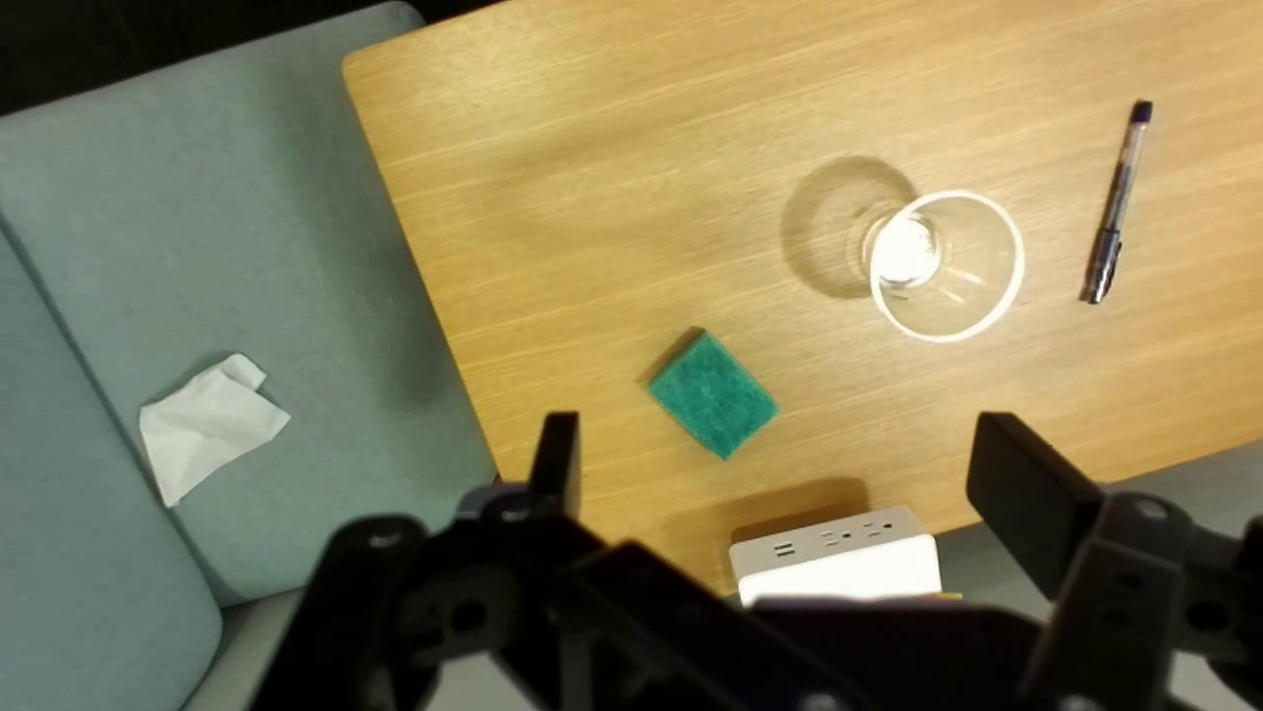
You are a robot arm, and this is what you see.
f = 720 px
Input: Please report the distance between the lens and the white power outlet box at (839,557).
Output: 519 mm
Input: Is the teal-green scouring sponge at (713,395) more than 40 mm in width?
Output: yes
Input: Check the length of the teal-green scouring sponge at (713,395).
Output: 91 mm
